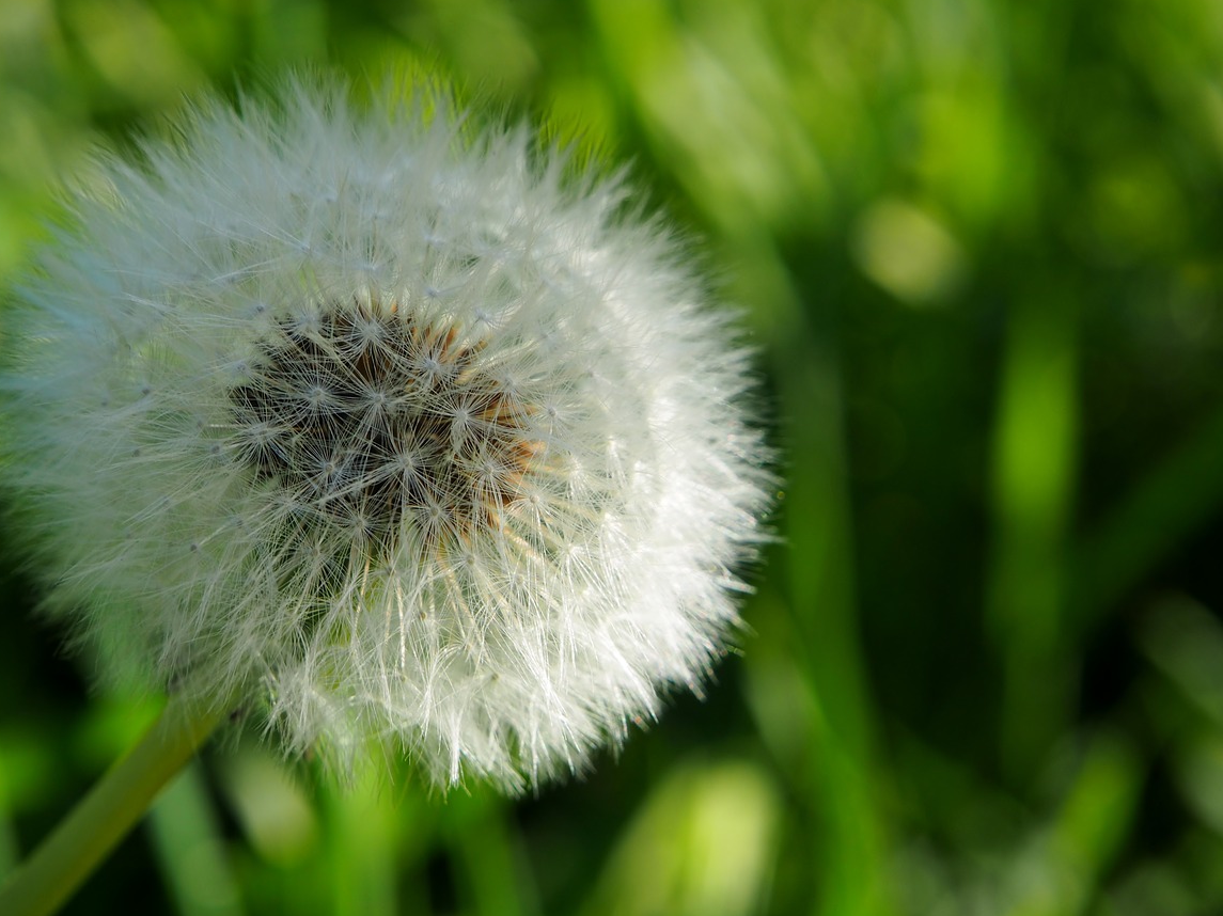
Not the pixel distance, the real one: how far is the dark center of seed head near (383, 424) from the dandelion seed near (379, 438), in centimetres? 0.1 centimetres
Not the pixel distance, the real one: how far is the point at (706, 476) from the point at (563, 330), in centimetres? 1.3 centimetres
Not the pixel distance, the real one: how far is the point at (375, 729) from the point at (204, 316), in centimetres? 2.5 centimetres
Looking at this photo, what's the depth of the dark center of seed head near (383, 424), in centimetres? 10.5 centimetres
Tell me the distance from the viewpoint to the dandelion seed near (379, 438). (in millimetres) 106 millimetres
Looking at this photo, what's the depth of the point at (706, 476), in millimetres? 113 millimetres
